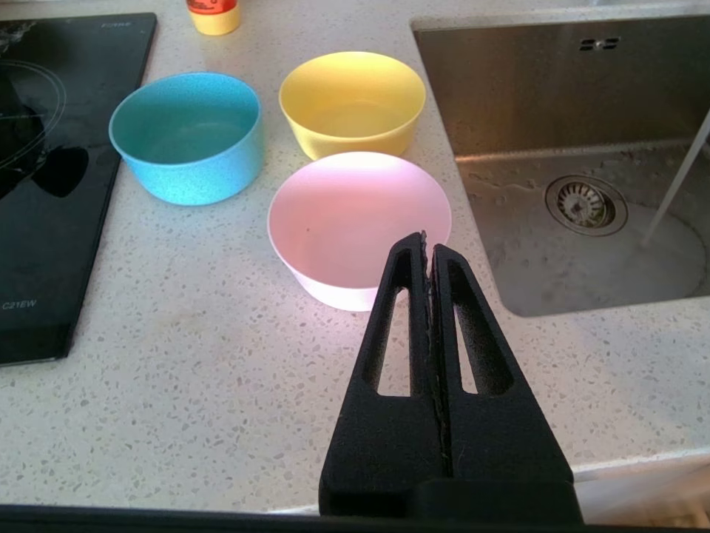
**Question:** distance from camera to the pink bowl near x=359, y=223 in centimeters? A rough figure will do. Leave out the unit.
**Answer:** 37

**Question:** What depth does the camera see the surface at x=257, y=292 at in centimeters? A rough figure will do. Leave out the unit.
**Answer:** 35

**Question:** What is the direct line distance between the surface at x=40, y=137 and the pink bowl near x=359, y=223 in centimeters? A rough figure will do. Leave out the unit.
**Answer:** 30

**Question:** What is the depth value of the surface at x=73, y=234 in centimeters? A rough figure will do. Leave out the unit.
**Answer:** 38

**Question:** Give me the depth of the surface at x=610, y=350. Give it in centimeters. A rough figure will do. Leave out the unit.
**Answer:** 31

